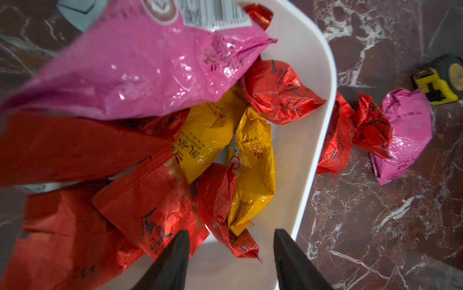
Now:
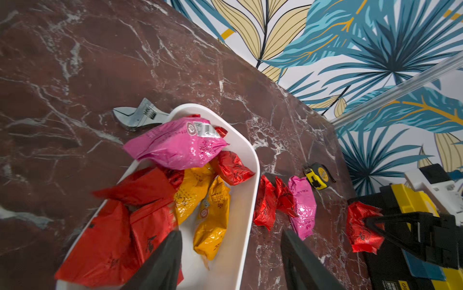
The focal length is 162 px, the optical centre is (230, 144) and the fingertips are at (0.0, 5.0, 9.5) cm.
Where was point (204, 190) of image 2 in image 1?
[227, 133]
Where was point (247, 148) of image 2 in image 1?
[313, 46]
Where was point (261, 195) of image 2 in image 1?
[329, 128]
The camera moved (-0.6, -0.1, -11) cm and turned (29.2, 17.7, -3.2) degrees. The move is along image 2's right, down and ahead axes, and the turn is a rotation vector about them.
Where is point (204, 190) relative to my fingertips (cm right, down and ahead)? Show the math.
Same point in image 1: (227, 133)
Lens distortion: small, but non-square pixels can throw off triangulation
Depth ≈ 23.2 cm
Right of the camera ≈ -3.8 cm
Down from the camera ≈ 6.2 cm
Offset = (right, down, depth) - fingertips = (-3.8, 6.2, 23.2) - (0.0, 5.0, 9.5) = (-3.8, 1.2, 13.7) cm
Would the fingertips close on that exact spot? no
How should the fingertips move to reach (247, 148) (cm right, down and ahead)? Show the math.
Same point in image 1: (313, 46)
Lens distortion: small
Without the rotation = (313, 46) rotated by (-29.2, -17.7, 3.2) degrees = (252, 145)
Disparity in x = 252 - 247 = 5 px, too small to triangulate
Depth ≈ 28.5 cm
Right of the camera = (x - centre x) · depth / focal length = (247 - 230) · 28.5 / 162 = 3.0 cm
Down from the camera = (y - centre y) · depth / focal length = (148 - 144) · 28.5 / 162 = 0.7 cm
Offset = (right, down, depth) - fingertips = (3.0, 0.7, 28.5) - (0.0, 5.0, 9.5) = (3.0, -4.3, 19.0) cm
Would the fingertips close on that exact spot? no
